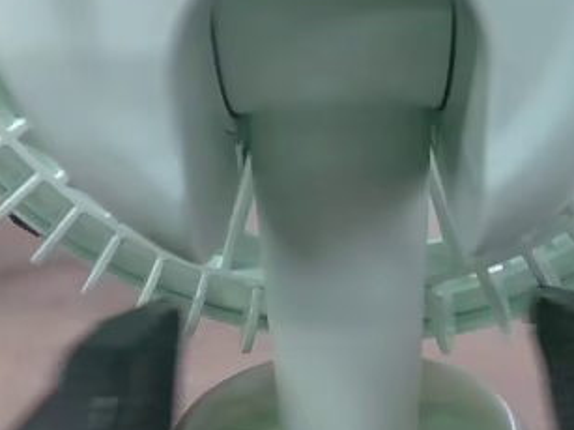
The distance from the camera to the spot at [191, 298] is 12 centimeters.
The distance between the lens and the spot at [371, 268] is 9 centimeters.
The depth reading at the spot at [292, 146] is 8 centimeters.
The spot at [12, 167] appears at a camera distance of 10 centimeters.
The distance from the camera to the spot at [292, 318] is 9 centimeters.
